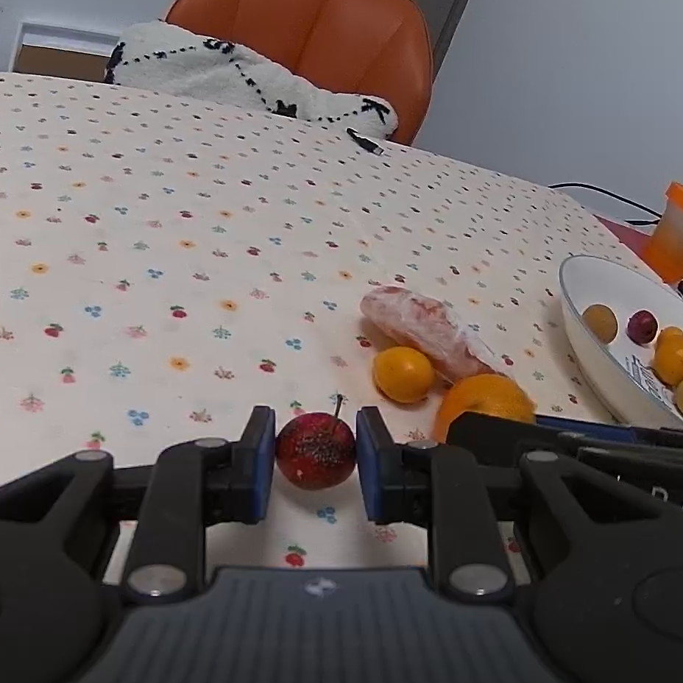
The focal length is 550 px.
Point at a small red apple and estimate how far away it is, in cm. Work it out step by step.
Position in the image: (315, 450)
Edges: (315, 412), (315, 490)
Size in pixels = 490 - 412 = 78 px
True size ≈ 2.2 cm
Distance from the camera = focal length * true size / size in pixels = 550 * 2.2 / 78 = 15.5 cm
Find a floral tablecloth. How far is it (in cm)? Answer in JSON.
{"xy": [30, 241], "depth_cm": 23.4}
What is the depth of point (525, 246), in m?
0.444
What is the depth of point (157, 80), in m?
0.764
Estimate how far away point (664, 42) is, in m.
0.968
